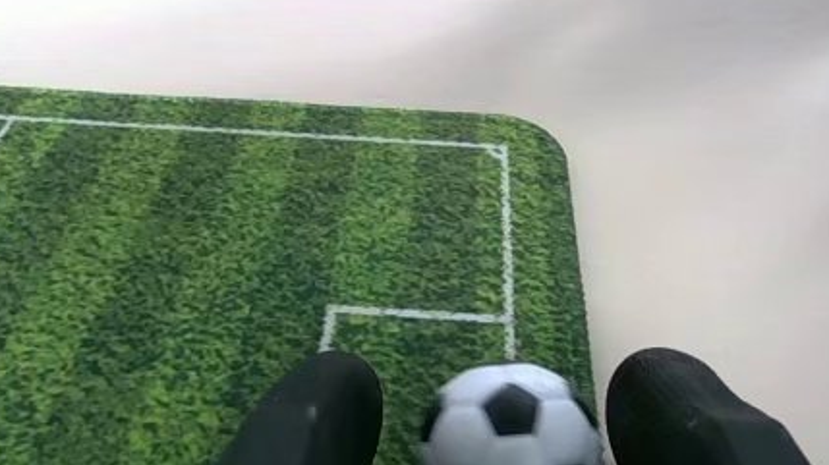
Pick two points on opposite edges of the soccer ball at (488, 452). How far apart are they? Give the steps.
Real size ≈ 2.3 cm
Edge pixels: (420, 452), (600, 452)
Size in the image = 600 - 420 = 180 px
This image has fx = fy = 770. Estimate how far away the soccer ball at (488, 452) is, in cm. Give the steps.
Depth = focal length · real size / size in the image = 770 · 2.3 / 180 = 9.8 cm
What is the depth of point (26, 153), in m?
0.165
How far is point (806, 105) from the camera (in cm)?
19.0
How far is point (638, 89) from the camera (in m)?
0.193
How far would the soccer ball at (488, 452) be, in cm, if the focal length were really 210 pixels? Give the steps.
Depth = focal length · real size / size in the image = 210 · 2.3 / 180 = 2.7 cm
